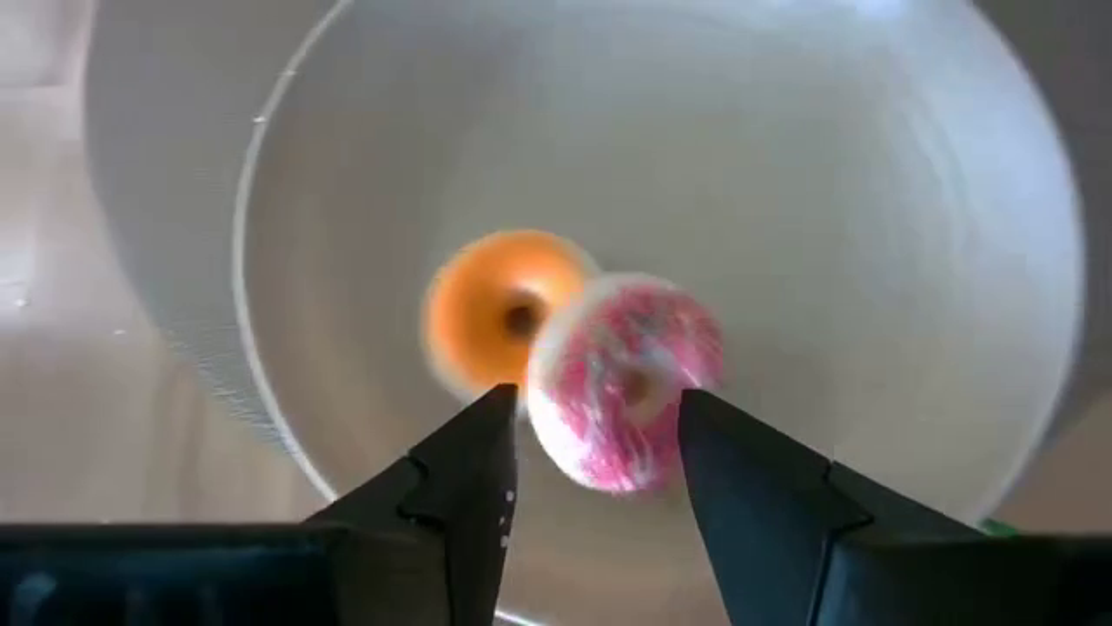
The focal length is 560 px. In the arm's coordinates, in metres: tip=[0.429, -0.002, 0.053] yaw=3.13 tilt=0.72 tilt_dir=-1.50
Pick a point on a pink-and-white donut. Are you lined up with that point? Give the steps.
Pink-and-white donut: pixel (628, 378)
Where the gripper would land if it went straight down: (612, 419)
Gap right in the picture ~ 0.003 m
Gap up in the picture ~ 0.008 m
Picture right, in the arm's axes = (cos(yaw), sin(yaw)) = (cos(3.13), sin(3.13)) = (-1.000, 0.012)
Picture up, in the arm's axes = (-sin(yaw), cos(yaw)) = (-0.012, -1.000)
Move = gap right * picture right + gap up * picture up = 0.003 * (-1.000, 0.012) + 0.008 * (-0.012, -1.000) = (-0.003, -0.008) m
New position = tip + move = (0.429, -0.002) + (-0.003, -0.008) = (0.426, -0.010) m
Distance to move = sqrt((-0.003)**2 + (-0.008)**2) = 0.009 m
Lined up (within 0.02 m)? 0.009 < 0.02, so yes
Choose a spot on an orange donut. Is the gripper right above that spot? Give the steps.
Orange donut: pixel (497, 313)
Where the gripper would land if it went straight down: (612, 419)
Gap right in the picture ~ -0.027 m
Gap up in the picture ~ 0.030 m
Picture right, in the arm's axes = (cos(yaw), sin(yaw)) = (cos(3.13), sin(3.13)) = (-1.000, 0.012)
Picture up, in the arm's axes = (-sin(yaw), cos(yaw)) = (-0.012, -1.000)
Move = gap right * picture right + gap up * picture up = -0.027 * (-1.000, 0.012) + 0.030 * (-0.012, -1.000) = (0.027, -0.030) m
New position = tip + move = (0.429, -0.002) + (0.027, -0.030) = (0.456, -0.032) m
Distance to move = sqrt(0.027**2 + (-0.030)**2) = 0.040 m
Lined up (within 0.02 m)? 0.040 >= 0.02, so no
